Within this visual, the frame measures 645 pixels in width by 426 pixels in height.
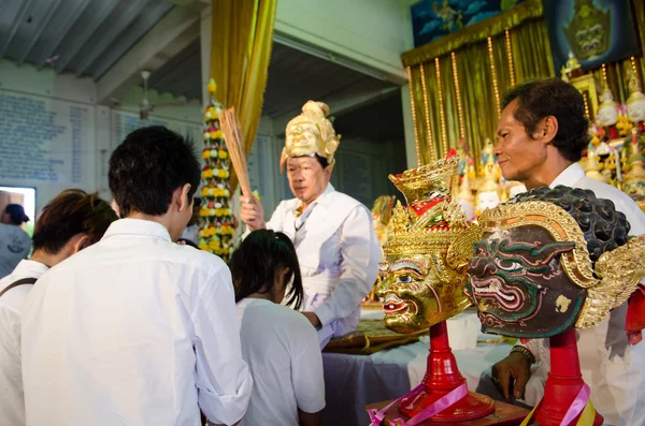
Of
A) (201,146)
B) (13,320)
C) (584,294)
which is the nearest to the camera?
(584,294)

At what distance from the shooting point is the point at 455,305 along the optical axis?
1.19m

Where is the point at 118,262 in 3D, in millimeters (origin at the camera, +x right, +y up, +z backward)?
(-466, -113, -1074)

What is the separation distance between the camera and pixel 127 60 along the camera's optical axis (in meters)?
5.34

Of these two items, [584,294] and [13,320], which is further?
[13,320]

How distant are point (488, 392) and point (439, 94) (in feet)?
19.4

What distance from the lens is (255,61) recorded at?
4.18 m

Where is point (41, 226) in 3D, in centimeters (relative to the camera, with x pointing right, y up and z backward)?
(-96, -5, -161)

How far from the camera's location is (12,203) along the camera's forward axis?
12.4ft

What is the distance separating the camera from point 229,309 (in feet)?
3.73

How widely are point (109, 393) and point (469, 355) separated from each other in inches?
56.4

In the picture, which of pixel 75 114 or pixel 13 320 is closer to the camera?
pixel 13 320

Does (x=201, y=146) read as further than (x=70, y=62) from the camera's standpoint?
Yes

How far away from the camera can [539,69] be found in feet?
20.1

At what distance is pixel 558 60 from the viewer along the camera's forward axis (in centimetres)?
555

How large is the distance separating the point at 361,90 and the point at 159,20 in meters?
3.50

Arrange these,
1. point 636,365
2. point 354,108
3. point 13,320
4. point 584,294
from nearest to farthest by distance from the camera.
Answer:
point 584,294
point 636,365
point 13,320
point 354,108

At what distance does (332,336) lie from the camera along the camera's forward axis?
2.29 m

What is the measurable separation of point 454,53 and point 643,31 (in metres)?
2.32

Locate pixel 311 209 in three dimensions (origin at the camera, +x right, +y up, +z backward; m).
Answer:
(-0.06, 0.02, -2.52)

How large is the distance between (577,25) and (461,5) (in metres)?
1.74

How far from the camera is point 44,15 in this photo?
4359 mm

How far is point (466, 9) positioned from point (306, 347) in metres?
6.43
